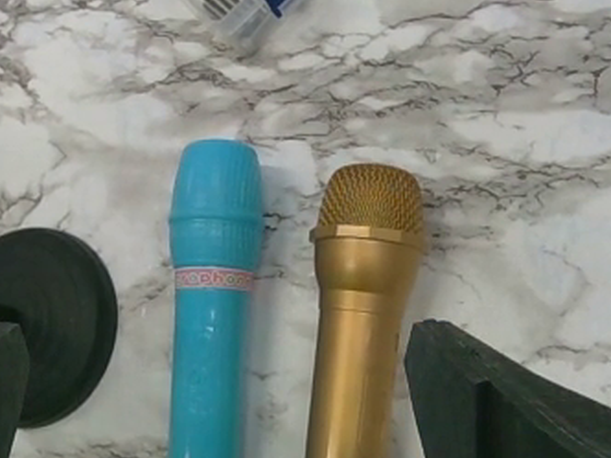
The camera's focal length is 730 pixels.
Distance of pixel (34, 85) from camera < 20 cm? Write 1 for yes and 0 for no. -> 0
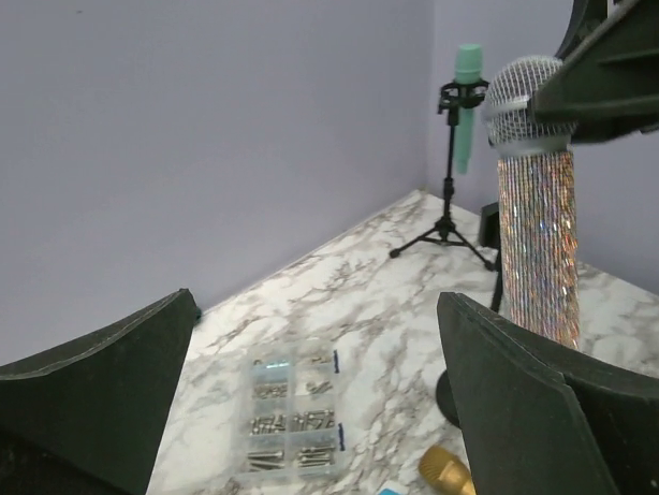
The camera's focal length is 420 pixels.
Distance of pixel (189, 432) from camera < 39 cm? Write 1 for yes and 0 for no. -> 0
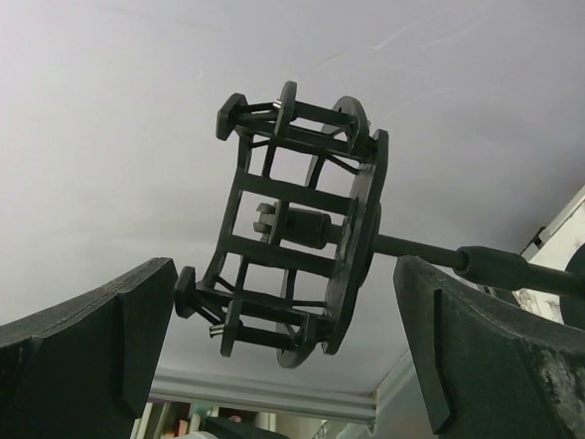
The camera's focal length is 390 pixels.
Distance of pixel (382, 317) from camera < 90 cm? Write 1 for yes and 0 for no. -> 1
